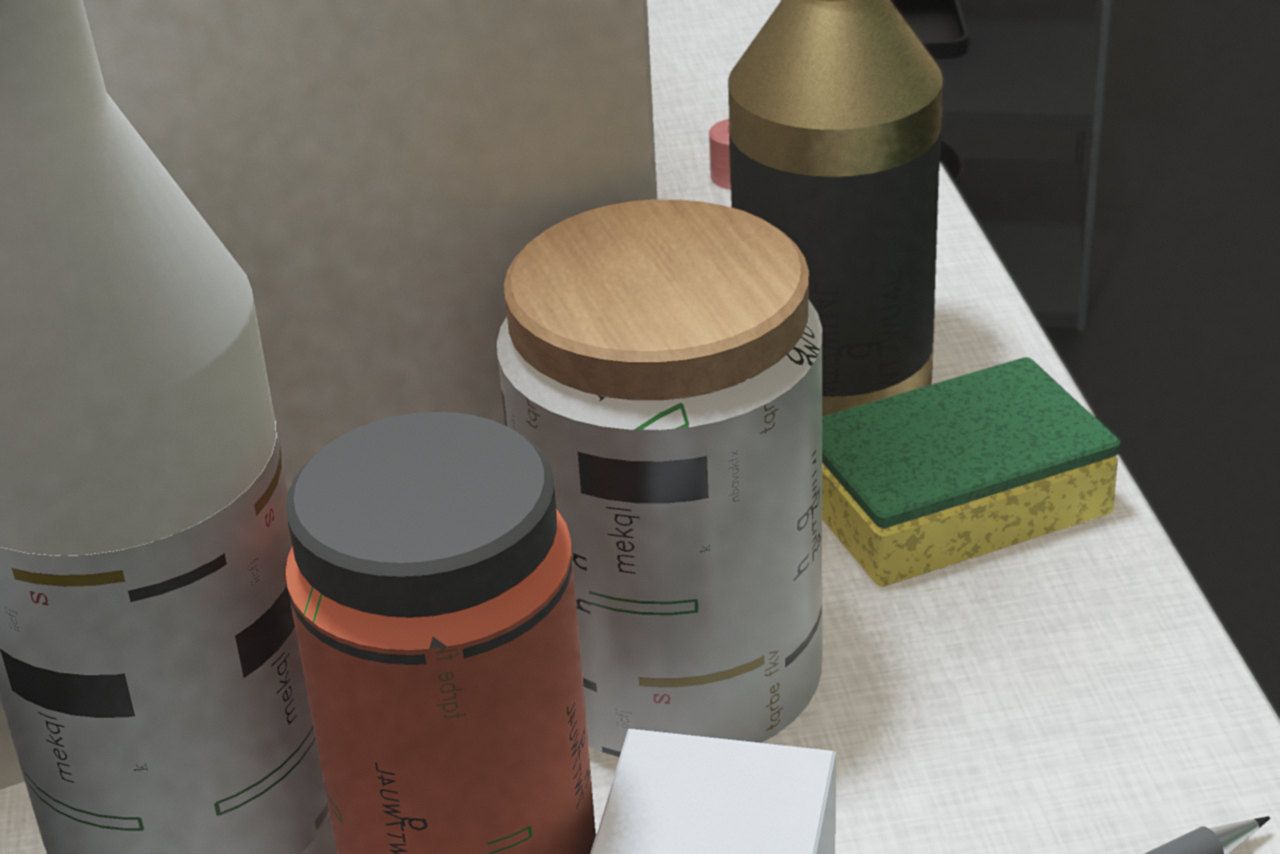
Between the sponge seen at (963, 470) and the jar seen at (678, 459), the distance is 15 centimeters.
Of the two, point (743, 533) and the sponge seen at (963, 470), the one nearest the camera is point (743, 533).
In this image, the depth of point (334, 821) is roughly 52 centimeters.
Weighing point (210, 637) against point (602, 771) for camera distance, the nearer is point (210, 637).
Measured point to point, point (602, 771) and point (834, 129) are 21 centimeters apart.
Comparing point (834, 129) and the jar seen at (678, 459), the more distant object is point (834, 129).
